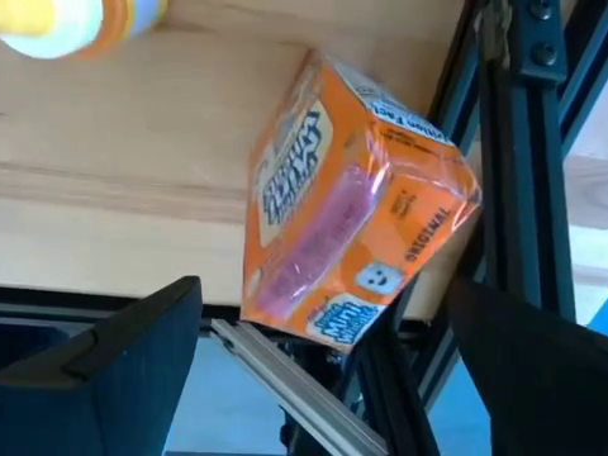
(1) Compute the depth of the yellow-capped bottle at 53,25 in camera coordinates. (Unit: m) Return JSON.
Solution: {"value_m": 0.103}
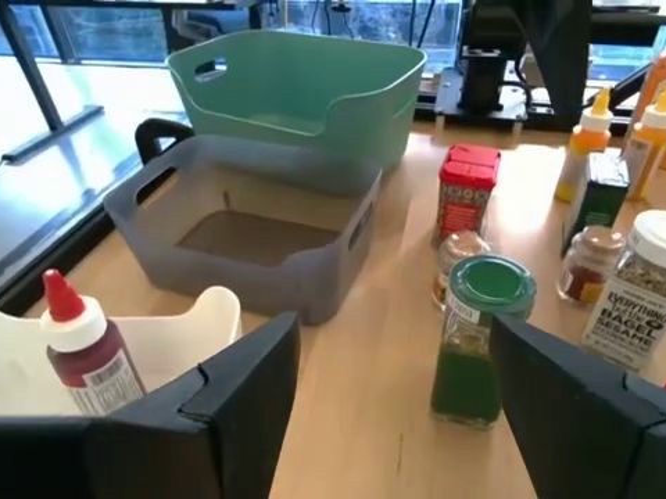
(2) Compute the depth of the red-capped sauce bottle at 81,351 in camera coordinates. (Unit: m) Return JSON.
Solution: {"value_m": 0.231}
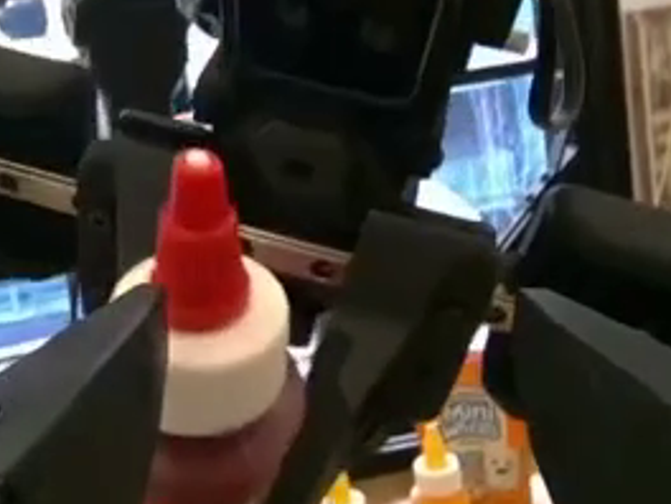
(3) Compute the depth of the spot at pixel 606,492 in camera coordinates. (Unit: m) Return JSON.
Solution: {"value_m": 0.088}
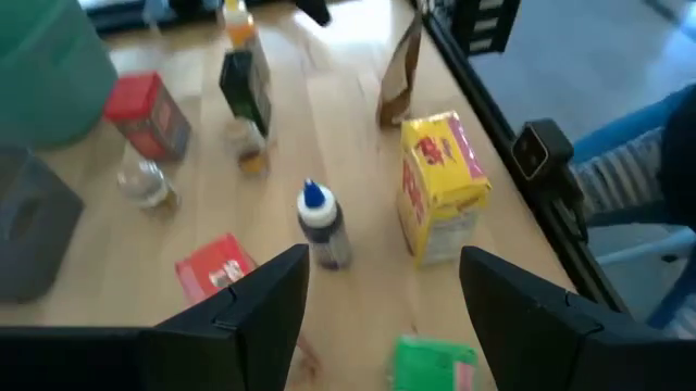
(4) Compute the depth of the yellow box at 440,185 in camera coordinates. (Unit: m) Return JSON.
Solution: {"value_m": 0.221}
